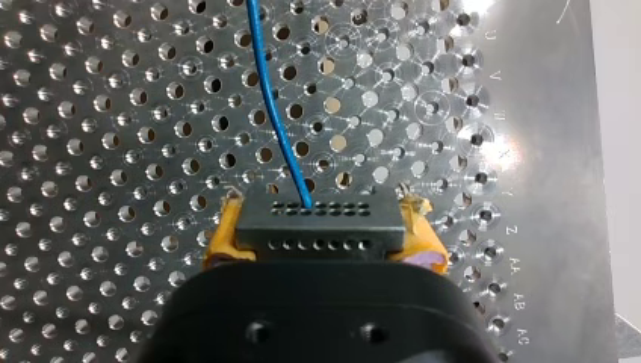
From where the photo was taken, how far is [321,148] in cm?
24.3

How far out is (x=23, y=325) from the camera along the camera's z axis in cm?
26.5

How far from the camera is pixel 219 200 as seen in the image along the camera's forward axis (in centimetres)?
24.8

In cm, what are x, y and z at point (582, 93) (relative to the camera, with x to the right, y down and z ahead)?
(13.5, -4.8, 23.3)

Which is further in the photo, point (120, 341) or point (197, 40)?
point (120, 341)

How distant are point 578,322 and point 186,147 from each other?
0.233 metres

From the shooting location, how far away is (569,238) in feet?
0.790

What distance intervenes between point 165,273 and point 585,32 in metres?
0.256

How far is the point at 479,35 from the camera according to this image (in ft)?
0.762

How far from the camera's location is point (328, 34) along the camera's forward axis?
0.773 feet

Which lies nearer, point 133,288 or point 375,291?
point 375,291

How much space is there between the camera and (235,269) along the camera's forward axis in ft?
0.275

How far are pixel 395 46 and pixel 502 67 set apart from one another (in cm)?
5.6

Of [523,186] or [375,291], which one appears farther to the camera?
[523,186]

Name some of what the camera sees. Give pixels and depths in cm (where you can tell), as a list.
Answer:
- black connector [318, 217]: 11.6 cm
- thin blue cable [274, 114]

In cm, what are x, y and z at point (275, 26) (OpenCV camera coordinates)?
(-2.3, -8.3, 23.6)

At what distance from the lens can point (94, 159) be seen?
250 millimetres

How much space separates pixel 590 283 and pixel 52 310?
30.1 cm
